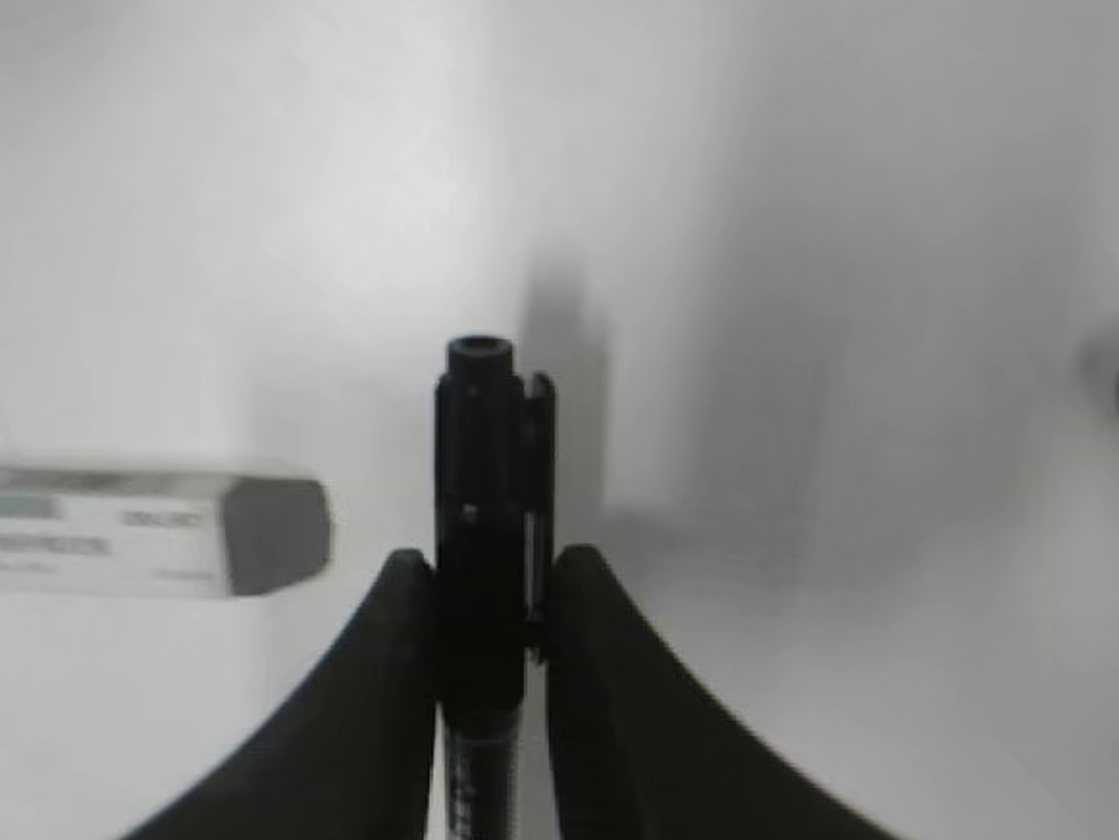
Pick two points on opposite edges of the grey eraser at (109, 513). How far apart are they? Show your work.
True size ≈ 1.9 cm
Endpoints: (107, 593), (111, 466)
Apparent size = √((111 - 107)² + (593 - 466)²) = 127 px
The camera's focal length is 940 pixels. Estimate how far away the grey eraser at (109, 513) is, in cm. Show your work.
Depth = focal length × true size / apparent size = 940 × 1.9 / 127 = 14.1 cm
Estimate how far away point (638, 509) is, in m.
0.139
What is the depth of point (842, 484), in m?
0.135
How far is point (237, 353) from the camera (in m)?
0.135
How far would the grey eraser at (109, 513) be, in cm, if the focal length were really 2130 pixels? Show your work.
Depth = focal length × true size / apparent size = 2130 × 1.9 / 127 = 31.9 cm
